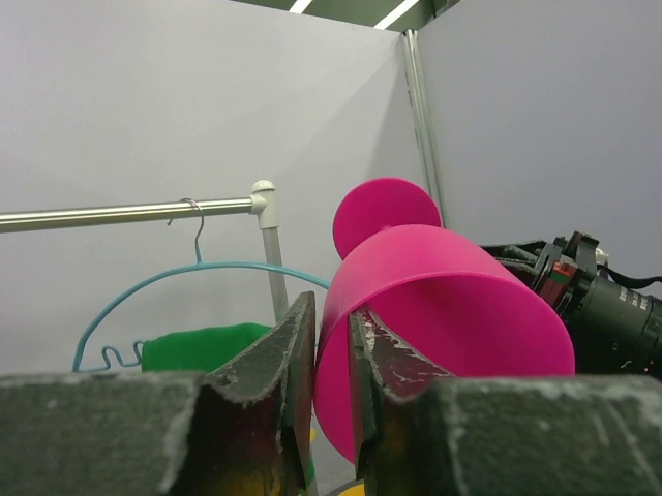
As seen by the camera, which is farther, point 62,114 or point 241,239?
point 241,239

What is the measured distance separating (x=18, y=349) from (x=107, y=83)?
1.340 ft

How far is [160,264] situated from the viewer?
0.644 metres

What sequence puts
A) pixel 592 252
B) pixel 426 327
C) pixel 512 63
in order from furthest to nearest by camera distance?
pixel 512 63 > pixel 592 252 > pixel 426 327

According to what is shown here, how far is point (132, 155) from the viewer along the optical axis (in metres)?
0.631

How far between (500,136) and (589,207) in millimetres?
223

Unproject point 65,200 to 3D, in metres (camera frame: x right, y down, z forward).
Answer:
(-0.395, -0.067, 0.581)

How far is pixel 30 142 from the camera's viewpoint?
0.562 meters

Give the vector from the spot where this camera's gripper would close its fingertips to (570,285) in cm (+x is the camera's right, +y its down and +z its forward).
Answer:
(12.1, 0.0, 5.4)

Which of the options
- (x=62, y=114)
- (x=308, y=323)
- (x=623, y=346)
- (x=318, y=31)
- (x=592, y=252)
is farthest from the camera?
(x=318, y=31)

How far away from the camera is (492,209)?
0.858 metres

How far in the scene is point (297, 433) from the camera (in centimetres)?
8.4

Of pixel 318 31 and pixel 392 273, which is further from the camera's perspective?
pixel 318 31

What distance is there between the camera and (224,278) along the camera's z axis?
69.6 centimetres

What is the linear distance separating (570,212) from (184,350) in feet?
2.223

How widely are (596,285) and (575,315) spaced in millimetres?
20

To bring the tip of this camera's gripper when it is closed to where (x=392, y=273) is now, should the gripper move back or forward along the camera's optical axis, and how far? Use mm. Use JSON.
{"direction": "back", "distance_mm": 23}

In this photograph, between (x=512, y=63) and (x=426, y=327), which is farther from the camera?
(x=512, y=63)

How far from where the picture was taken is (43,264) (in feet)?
1.853

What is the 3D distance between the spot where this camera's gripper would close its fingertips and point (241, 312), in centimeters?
59.2

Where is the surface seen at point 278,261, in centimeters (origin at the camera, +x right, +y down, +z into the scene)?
(-7.6, 1.9, 52.7)

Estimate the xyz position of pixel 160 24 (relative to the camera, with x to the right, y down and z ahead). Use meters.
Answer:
(-0.293, -0.370, 0.662)

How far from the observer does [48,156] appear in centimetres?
57.2

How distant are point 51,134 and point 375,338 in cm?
66.3

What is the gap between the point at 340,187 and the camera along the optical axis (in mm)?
837

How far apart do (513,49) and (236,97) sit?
532 millimetres

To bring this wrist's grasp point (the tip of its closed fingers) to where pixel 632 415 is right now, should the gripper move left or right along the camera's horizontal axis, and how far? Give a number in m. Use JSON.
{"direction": "right", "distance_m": 0.026}
